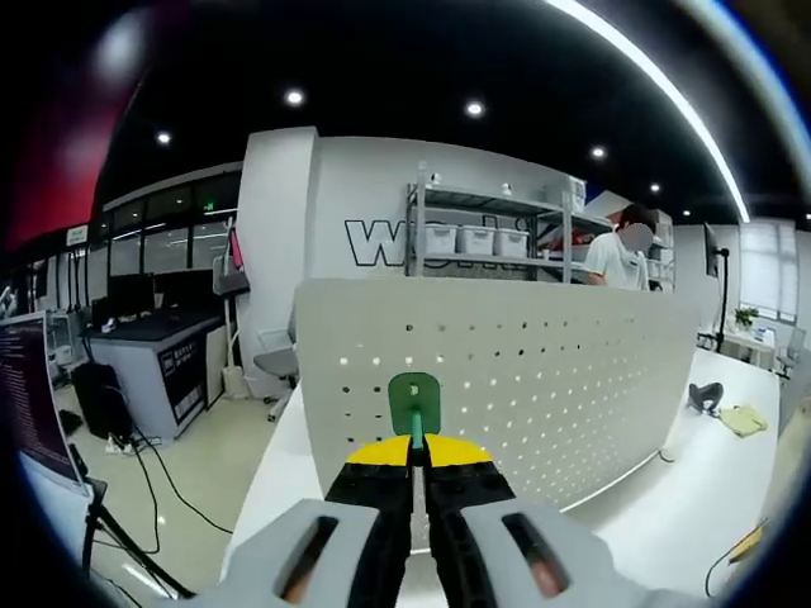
To grasp the green hook, what opening width is needed, in mm? Roughly is fine.

24 millimeters

What's farther from the viewpoint: the pegboard or the green hook?

The pegboard

